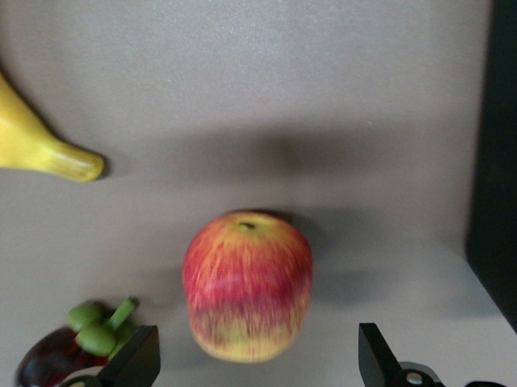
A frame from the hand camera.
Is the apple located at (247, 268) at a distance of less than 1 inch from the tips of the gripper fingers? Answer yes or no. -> No.
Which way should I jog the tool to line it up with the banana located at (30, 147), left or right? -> Left.
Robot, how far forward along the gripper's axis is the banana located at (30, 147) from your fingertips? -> About 11 millimetres.
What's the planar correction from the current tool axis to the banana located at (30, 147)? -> 115 millimetres left and 90 millimetres up.
